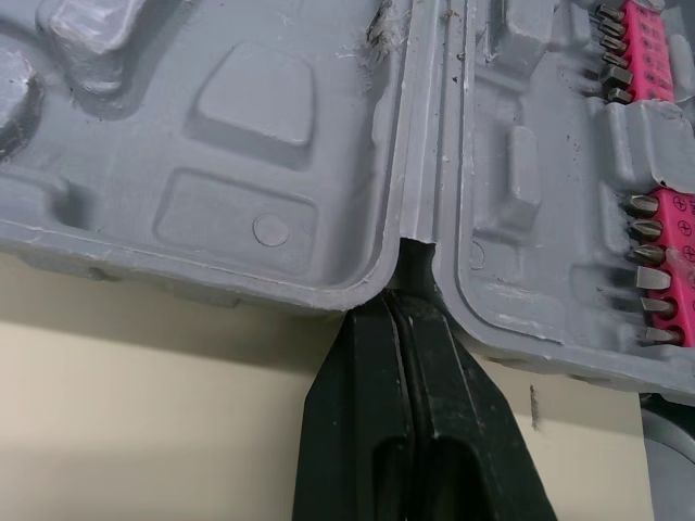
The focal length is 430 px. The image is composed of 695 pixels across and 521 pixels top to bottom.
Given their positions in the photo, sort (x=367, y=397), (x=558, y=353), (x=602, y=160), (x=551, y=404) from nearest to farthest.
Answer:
(x=367, y=397)
(x=558, y=353)
(x=551, y=404)
(x=602, y=160)

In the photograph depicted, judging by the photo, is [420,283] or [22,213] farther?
[420,283]

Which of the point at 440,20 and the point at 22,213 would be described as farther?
the point at 440,20

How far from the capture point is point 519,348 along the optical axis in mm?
85

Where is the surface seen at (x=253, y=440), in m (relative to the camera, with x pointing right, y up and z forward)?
(-0.020, -0.036, 0.086)

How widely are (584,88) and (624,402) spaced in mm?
102

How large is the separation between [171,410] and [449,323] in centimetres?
5.8

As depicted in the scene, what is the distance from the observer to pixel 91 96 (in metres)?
0.092

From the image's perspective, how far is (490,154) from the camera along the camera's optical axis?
121 mm

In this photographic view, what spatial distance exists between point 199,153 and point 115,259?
0.038m

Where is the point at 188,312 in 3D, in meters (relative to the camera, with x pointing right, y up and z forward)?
(-0.034, -0.010, 0.089)

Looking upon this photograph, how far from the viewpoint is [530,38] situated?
0.416ft

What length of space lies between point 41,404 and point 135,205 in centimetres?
4.1

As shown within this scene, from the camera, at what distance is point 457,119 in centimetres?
10.0

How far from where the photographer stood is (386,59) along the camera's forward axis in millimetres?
107

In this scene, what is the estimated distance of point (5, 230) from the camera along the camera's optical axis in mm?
63

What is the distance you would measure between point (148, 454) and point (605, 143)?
0.482 feet

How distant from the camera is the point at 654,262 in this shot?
0.379ft

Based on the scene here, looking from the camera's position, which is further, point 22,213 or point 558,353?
point 558,353

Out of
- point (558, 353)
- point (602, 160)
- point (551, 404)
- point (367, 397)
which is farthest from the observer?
point (602, 160)

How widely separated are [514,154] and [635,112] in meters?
0.047

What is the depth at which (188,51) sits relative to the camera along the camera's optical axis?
104 millimetres

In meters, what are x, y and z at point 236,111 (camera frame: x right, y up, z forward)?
(-0.028, 0.036, 0.102)
